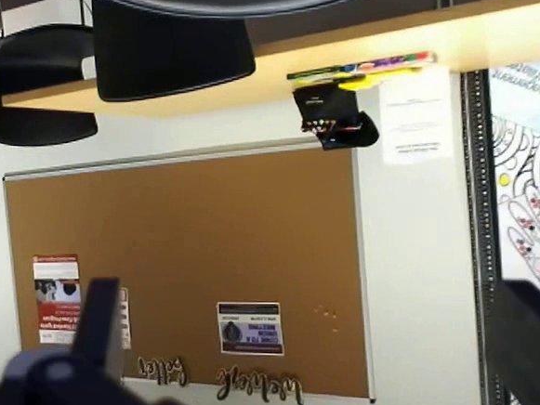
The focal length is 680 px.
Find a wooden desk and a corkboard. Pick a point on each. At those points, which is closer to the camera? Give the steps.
Wooden desk: at (467, 30), depth ≈ 157.9 cm
Corkboard: at (178, 243), depth ≈ 303.1 cm
Comparison: 157.9 < 303.1
Closer to the camera: wooden desk
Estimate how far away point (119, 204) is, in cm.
318.5
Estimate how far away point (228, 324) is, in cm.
293.2
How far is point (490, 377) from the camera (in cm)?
235.3
